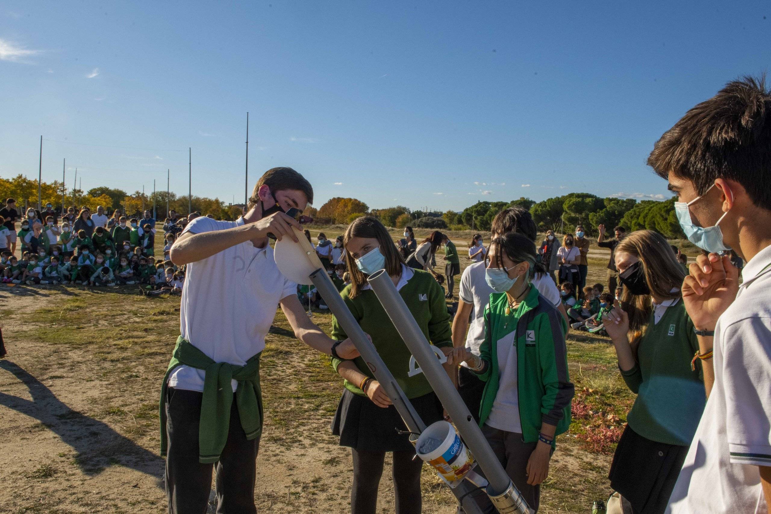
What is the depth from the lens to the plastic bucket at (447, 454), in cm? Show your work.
Opposite edges: (423, 430), (467, 473)
Real span across the view ≈ 18.5 cm
Apparent span = √((467 - 423)² + (473 - 430)²) = 62 px
Focal length ≈ 510 px
Depth = focal length · real span / apparent span = 510 · 18.5 / 62 = 152.2 cm
